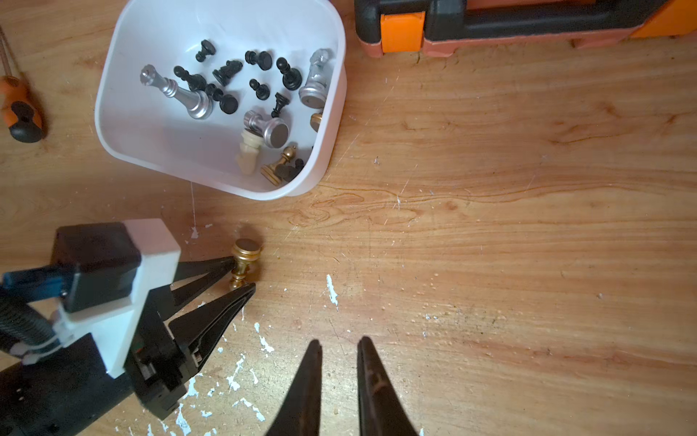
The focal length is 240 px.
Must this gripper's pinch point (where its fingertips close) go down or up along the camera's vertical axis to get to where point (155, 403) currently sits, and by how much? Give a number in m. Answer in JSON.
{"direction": "down", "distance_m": 0.063}

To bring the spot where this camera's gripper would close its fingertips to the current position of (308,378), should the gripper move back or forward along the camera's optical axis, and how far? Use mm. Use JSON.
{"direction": "back", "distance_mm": 21}

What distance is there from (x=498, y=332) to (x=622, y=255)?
0.356ft

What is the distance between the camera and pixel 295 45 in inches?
10.26

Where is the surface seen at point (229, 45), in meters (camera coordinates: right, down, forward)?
(-0.131, -0.184, 0.290)

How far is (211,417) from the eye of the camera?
267 mm

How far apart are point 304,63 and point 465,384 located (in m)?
0.328

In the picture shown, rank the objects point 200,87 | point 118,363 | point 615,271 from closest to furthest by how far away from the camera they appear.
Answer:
1. point 118,363
2. point 615,271
3. point 200,87

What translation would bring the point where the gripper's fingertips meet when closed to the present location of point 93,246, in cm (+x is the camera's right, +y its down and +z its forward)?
(-12.7, -3.4, 2.9)

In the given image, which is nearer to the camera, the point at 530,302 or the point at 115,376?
the point at 115,376

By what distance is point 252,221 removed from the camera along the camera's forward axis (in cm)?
27.2

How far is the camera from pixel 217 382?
0.268m

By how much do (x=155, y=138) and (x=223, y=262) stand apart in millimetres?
177

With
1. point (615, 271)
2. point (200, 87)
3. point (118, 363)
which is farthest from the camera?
point (200, 87)

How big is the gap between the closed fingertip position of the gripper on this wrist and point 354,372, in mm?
167

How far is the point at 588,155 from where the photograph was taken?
20.1cm

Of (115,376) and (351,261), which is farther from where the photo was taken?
(351,261)

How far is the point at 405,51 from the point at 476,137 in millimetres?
98

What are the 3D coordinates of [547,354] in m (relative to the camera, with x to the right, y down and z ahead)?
(0.168, 0.108, 0.199)

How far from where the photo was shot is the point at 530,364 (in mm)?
201

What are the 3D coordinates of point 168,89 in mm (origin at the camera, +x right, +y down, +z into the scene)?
(-173, -116, 247)

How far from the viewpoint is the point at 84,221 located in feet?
1.096

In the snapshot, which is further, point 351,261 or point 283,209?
point 283,209

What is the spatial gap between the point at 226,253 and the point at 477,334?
0.262 meters

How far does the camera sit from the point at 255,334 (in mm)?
261

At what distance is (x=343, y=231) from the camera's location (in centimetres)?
24.6

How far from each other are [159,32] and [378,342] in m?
0.384
